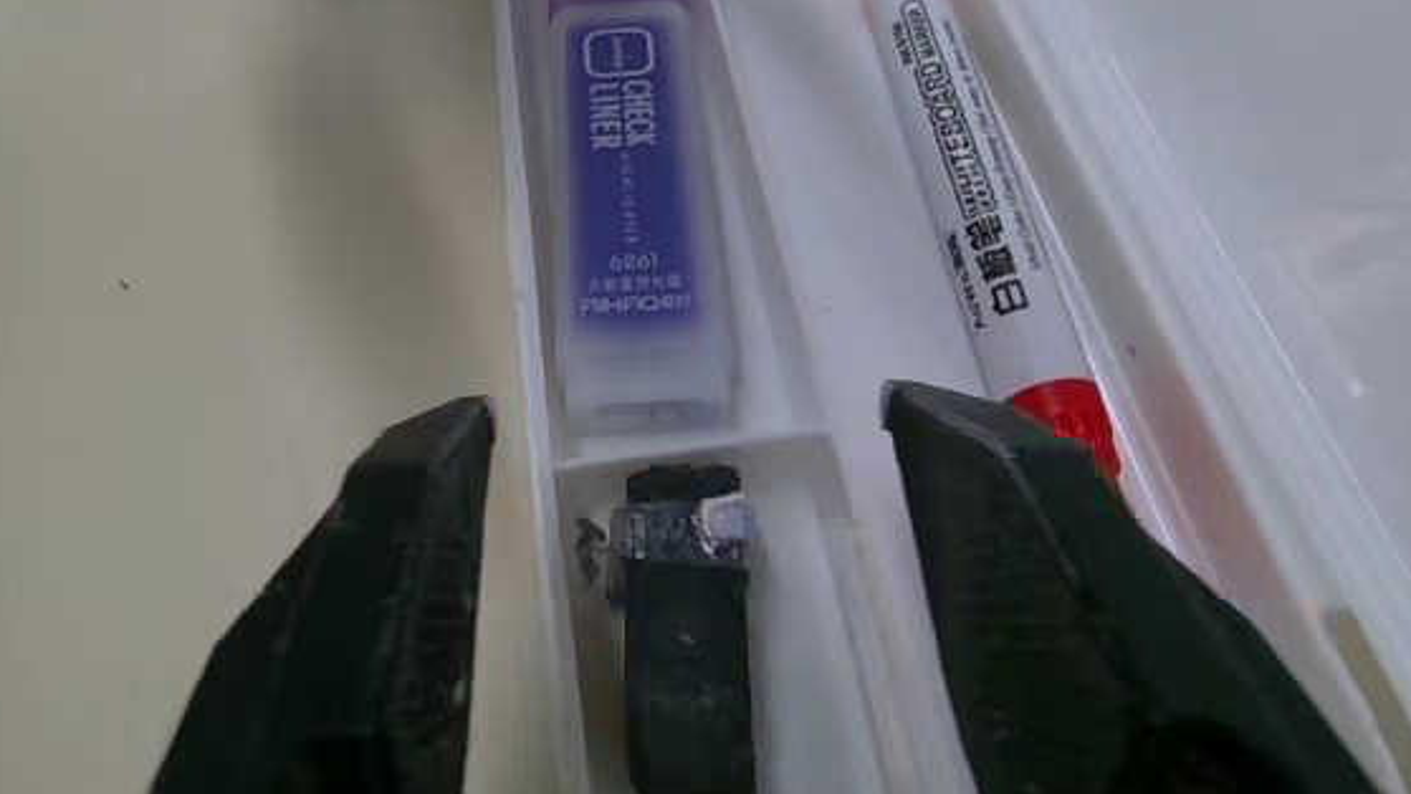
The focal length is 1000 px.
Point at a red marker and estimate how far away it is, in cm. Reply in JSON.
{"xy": [977, 236], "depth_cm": 14.7}
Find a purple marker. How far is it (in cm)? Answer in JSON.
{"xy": [630, 211], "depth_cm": 14.8}
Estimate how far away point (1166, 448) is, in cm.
13.5
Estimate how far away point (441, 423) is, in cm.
9.8
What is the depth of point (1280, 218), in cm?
13.6
